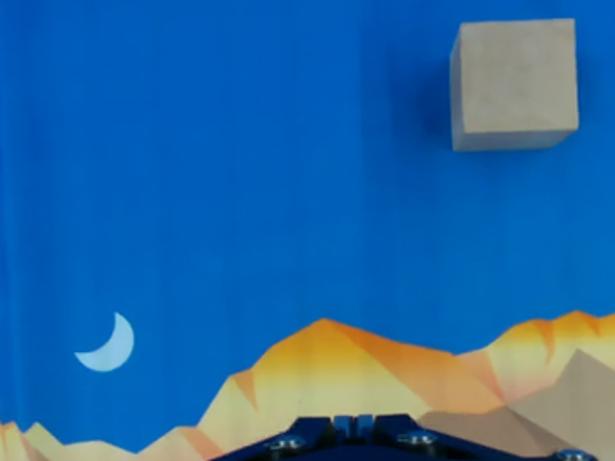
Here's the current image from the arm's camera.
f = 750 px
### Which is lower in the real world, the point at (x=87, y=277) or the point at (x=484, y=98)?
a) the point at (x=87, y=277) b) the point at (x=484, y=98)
a

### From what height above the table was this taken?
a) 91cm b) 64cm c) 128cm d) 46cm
d

